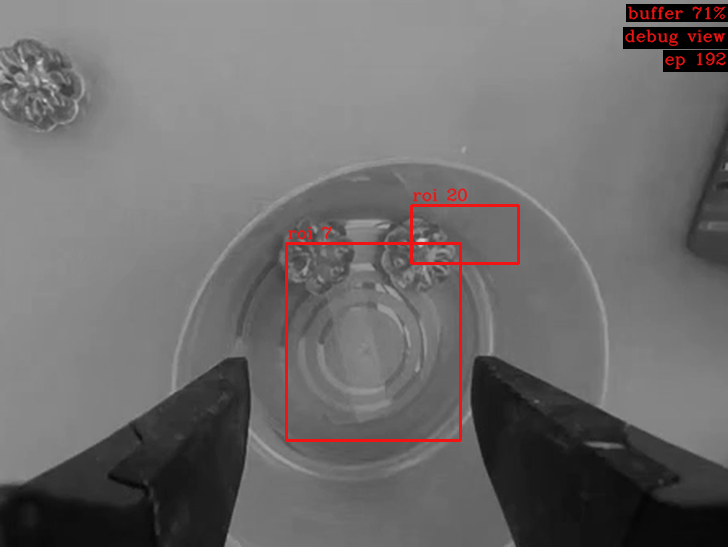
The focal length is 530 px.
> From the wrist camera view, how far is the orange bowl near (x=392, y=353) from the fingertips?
7.2 centimetres
